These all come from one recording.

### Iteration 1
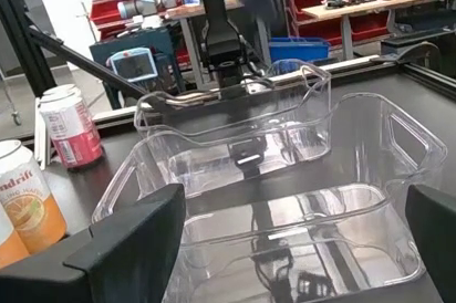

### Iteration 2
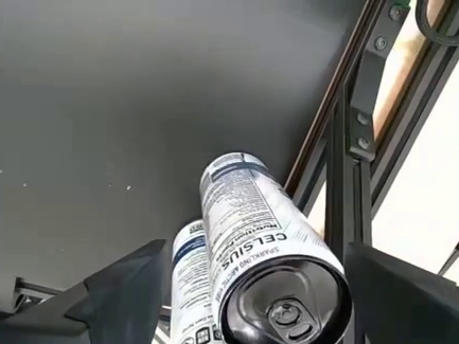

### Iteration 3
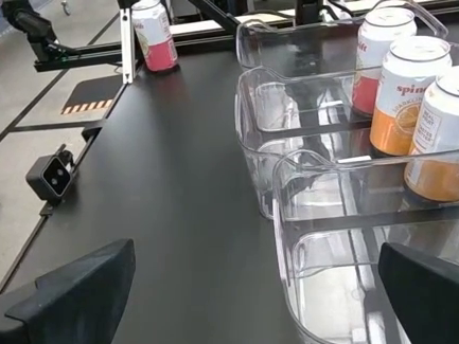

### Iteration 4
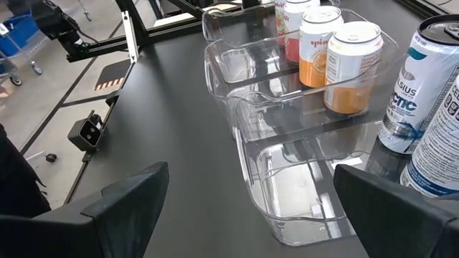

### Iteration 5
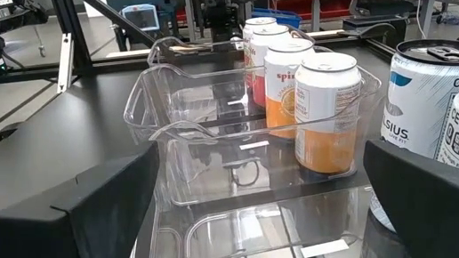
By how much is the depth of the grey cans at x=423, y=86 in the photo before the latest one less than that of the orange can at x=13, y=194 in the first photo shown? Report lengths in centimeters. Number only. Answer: 13.5
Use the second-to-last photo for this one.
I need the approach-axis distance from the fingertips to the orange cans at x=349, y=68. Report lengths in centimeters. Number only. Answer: 21.6
